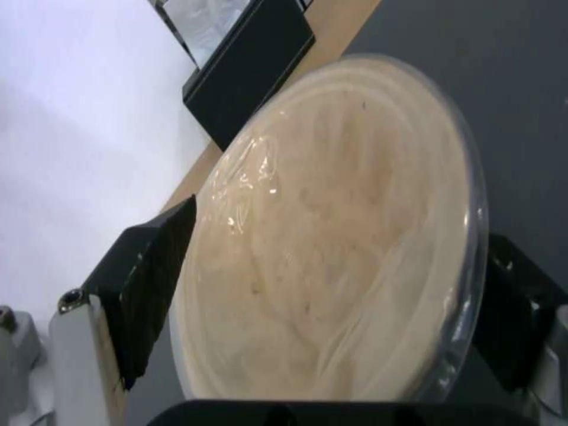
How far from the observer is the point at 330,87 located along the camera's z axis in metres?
0.167

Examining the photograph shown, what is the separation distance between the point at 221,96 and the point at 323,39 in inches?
6.27

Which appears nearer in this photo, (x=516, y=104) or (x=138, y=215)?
(x=516, y=104)

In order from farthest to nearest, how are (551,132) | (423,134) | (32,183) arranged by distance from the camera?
(32,183) > (551,132) > (423,134)

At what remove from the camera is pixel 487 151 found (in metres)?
0.158

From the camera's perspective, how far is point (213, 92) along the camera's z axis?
0.411 metres

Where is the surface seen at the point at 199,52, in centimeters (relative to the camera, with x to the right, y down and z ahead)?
(-13.0, -18.5, 44.2)

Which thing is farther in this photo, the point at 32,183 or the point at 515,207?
the point at 32,183

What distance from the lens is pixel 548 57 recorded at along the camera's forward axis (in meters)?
0.161

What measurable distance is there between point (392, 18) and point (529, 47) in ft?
0.509

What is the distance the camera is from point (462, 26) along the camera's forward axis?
222 millimetres

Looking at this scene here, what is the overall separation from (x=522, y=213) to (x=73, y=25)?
62.0 centimetres

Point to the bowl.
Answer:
(331, 236)

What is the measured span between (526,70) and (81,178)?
64.5 centimetres

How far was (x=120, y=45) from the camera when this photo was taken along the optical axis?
500 millimetres

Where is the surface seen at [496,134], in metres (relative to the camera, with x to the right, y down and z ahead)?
(0.119, -0.033, 0.159)

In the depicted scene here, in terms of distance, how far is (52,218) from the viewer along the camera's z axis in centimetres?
54.5

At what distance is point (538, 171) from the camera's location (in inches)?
5.36
